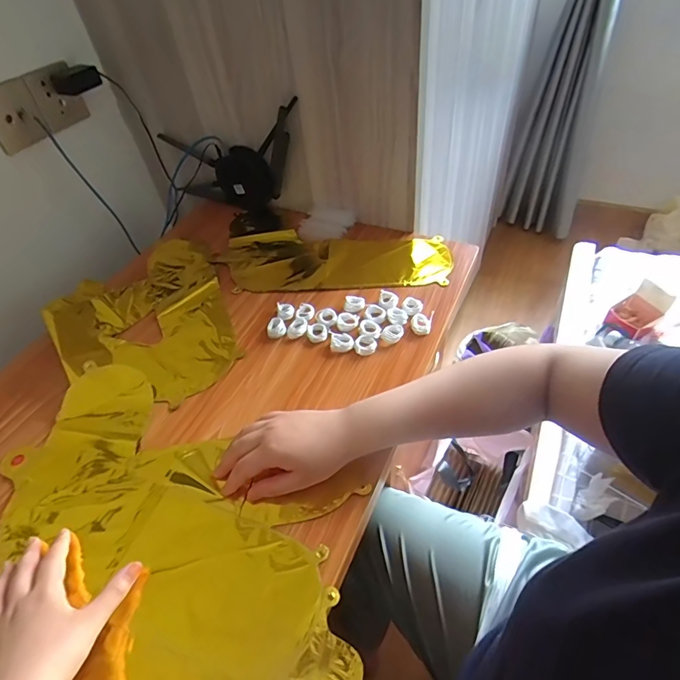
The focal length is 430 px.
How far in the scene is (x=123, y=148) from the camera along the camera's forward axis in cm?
92.8

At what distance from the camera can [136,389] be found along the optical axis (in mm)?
568

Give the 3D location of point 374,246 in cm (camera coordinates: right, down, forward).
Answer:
(5.9, -15.8, 73.2)

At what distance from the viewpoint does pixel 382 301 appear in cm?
63.9

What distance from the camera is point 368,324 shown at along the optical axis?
1.982 feet

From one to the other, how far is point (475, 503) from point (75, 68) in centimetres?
122.6

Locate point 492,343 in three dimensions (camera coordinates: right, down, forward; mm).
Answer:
(473, 9, 1344)

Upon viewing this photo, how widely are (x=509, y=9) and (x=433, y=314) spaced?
0.752m

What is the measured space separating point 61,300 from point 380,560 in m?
0.616

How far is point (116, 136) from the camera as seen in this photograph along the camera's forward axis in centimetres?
90.9

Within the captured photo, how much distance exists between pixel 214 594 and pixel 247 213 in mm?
668

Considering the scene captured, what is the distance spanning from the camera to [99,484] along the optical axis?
49.0 centimetres

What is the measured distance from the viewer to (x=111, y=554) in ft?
1.425

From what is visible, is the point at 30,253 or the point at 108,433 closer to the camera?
the point at 108,433

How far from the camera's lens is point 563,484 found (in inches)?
29.60

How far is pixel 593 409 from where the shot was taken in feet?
1.316

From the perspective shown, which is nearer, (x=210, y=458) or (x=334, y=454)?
(x=334, y=454)

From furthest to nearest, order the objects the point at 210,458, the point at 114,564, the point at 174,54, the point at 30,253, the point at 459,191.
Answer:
the point at 459,191 > the point at 30,253 > the point at 174,54 > the point at 210,458 > the point at 114,564

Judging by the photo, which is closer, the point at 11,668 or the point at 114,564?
the point at 11,668

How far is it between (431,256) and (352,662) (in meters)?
0.551

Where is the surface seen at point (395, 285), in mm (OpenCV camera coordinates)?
(85, -83, 664)

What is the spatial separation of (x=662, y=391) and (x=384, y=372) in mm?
308

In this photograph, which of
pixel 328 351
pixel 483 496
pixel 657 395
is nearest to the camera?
pixel 657 395
